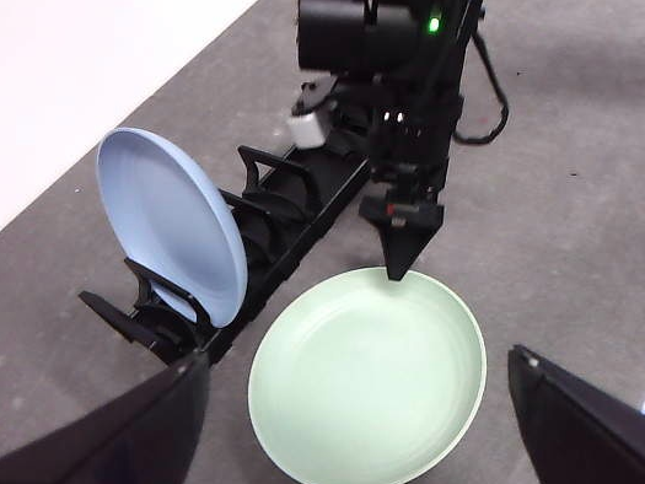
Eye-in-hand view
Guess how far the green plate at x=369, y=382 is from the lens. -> 47 cm.
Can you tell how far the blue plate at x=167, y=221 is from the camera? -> 56 cm.
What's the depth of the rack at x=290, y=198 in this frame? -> 63 cm.
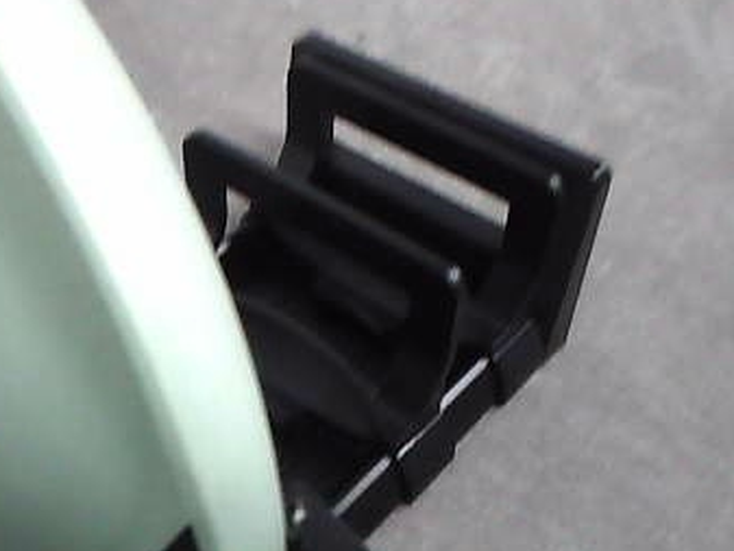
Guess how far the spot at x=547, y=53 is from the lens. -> 48 cm.
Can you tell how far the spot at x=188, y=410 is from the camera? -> 9 cm.
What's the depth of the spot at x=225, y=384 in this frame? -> 9 cm.
